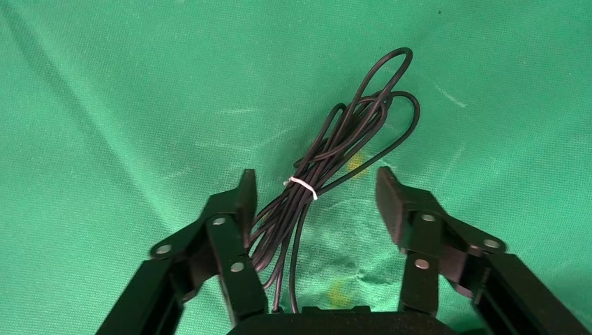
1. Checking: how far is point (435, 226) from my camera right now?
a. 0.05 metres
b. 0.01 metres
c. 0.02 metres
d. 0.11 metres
d
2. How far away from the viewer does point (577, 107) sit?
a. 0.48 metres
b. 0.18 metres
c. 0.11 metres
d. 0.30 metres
b
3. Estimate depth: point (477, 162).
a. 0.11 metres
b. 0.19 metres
b
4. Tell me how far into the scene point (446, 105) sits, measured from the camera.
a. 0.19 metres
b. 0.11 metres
a
